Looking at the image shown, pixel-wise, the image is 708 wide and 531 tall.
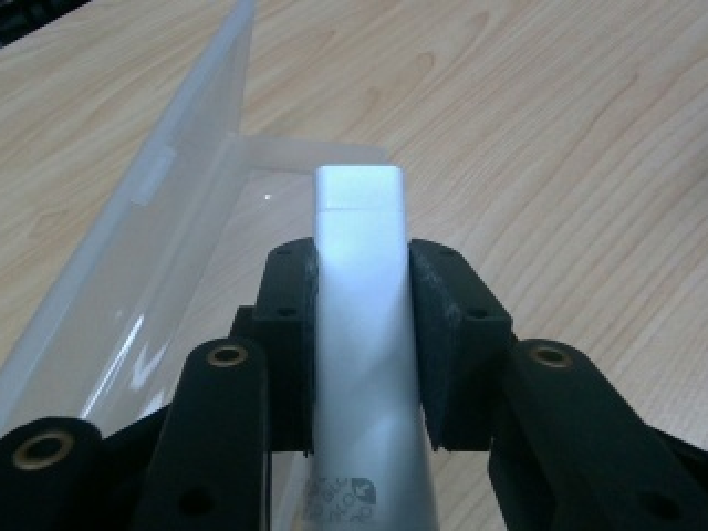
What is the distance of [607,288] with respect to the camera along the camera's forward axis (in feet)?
0.620

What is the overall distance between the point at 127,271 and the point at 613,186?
0.198m

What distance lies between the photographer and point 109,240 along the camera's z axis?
0.371 feet

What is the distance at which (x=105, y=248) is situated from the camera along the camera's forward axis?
0.368 ft

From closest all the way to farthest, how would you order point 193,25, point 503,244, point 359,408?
point 359,408
point 503,244
point 193,25

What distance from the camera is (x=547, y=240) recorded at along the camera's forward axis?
0.666 ft

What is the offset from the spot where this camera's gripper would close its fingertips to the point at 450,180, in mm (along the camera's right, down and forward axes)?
(43, -47, 110)

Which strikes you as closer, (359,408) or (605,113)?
(359,408)

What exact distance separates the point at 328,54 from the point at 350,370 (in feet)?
0.805

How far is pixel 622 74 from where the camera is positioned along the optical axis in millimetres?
254

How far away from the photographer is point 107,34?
0.325 metres

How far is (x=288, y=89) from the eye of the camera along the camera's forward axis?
10.68 inches

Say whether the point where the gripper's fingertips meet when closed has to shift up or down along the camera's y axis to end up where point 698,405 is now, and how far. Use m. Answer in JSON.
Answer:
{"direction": "down", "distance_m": 0.038}

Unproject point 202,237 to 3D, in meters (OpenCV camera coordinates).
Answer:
(-0.068, -0.012, 0.209)

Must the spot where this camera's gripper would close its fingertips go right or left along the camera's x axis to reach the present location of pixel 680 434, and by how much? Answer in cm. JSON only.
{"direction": "right", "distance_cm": 10.2}

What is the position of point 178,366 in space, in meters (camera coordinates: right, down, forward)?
(-0.069, 0.039, 0.183)

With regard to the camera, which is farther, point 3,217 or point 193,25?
point 193,25

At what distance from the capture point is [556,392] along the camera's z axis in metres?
0.066

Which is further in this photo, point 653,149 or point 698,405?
point 653,149

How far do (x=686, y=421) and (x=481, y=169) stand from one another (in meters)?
0.124

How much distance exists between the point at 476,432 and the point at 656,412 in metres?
0.117

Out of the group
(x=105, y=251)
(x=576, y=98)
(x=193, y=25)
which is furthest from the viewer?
(x=193, y=25)

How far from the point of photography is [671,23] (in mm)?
273

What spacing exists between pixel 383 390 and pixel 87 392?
0.112 meters

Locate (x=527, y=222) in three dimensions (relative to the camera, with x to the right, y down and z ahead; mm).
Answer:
(73, -18, 209)

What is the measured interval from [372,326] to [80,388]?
10.1 centimetres

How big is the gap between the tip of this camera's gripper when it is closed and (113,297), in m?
0.075
